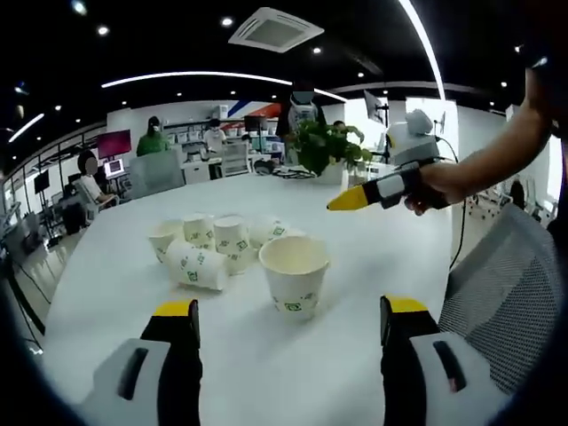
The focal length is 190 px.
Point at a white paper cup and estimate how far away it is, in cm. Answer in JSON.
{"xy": [232, 235], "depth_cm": 27.0}
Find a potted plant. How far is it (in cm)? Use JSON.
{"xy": [324, 150], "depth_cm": 74.4}
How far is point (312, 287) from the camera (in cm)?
17.2
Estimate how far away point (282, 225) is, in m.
0.317
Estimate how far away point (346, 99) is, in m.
5.251
